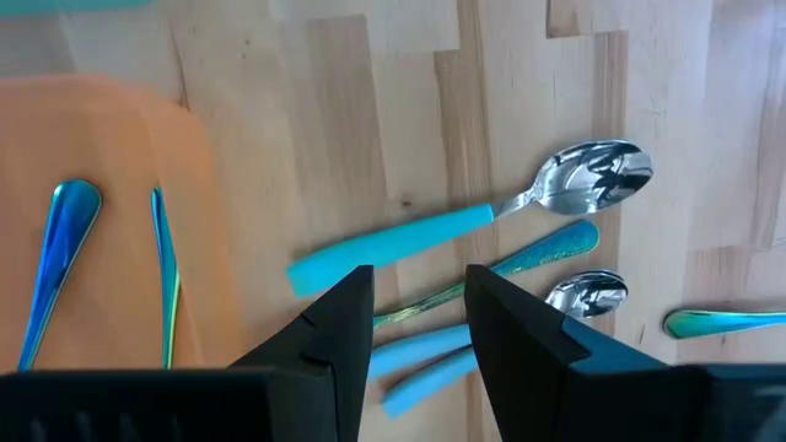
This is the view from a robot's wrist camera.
To keep a tool well away from the thin iridescent spoon at (170, 276), on which side of the pale blue handle at (377, 249) should it wait, right or left in the image?
Answer: Right
After rotating the image 360 degrees, does the thin iridescent spoon at (170, 276) appear to the left of the pale blue handle at (377, 249)?
Answer: Yes
